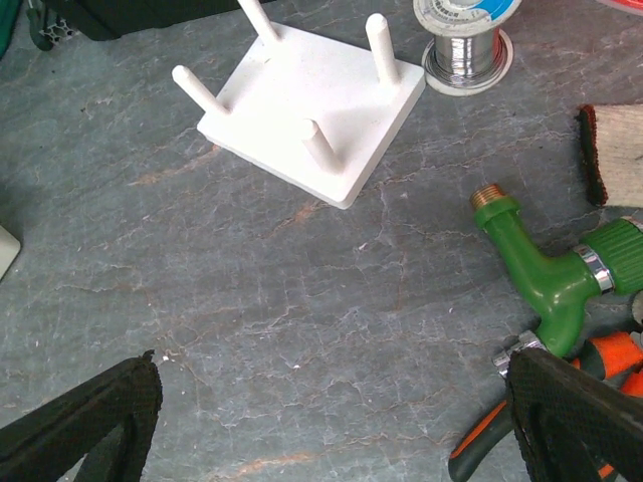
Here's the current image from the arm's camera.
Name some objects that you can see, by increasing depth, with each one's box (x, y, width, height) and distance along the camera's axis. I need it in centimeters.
- orange and black pliers: [448, 332, 195, 150], 19.9 cm
- green plastic valve: [471, 185, 172, 171], 20.1 cm
- wooden brush: [577, 105, 66, 103], 23.4 cm
- solder wire spool: [414, 0, 107, 96], 25.5 cm
- white plastic object: [178, 0, 247, 209], 30.2 cm

